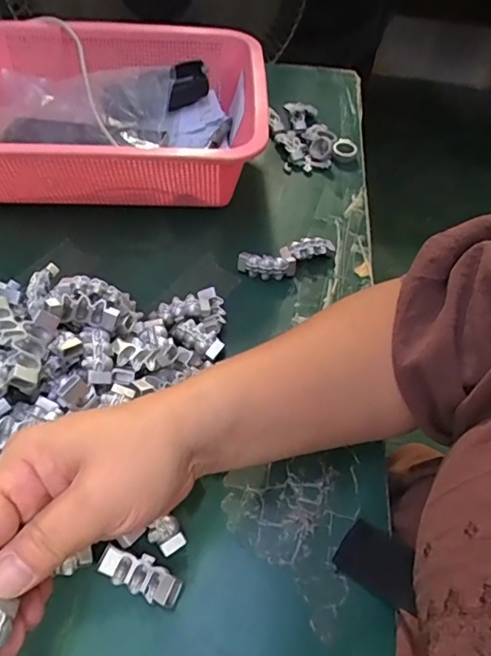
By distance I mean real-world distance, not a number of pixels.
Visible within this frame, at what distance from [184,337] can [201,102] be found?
0.939 ft

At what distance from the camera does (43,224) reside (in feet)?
1.53

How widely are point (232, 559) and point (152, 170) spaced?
0.989ft

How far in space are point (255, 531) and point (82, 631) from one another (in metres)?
0.11

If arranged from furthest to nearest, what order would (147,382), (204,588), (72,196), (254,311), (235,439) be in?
(72,196), (254,311), (147,382), (204,588), (235,439)

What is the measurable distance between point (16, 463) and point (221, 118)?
1.370ft

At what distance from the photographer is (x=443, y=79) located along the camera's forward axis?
2.12 m

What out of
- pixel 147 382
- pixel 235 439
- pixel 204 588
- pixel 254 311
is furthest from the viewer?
pixel 254 311

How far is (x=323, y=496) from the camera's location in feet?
1.06

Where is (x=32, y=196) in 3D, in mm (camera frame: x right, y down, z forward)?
(-194, -120, 463)

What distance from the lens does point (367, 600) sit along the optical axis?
0.29 meters

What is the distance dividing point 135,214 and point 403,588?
1.216ft

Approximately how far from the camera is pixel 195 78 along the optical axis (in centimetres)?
52.1

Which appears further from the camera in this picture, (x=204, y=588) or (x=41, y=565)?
(x=204, y=588)

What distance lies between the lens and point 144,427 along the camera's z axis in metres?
0.22

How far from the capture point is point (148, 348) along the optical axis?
13.89 inches

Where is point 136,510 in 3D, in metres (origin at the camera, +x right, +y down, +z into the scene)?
(-0.045, 0.075, 0.210)

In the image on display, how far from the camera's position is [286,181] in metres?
0.52

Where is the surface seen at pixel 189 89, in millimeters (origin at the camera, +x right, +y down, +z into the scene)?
(-58, -246, 525)

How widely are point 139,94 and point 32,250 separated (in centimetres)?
18.2

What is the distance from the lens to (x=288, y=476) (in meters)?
0.33

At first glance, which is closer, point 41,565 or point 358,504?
point 41,565

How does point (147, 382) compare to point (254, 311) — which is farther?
point (254, 311)
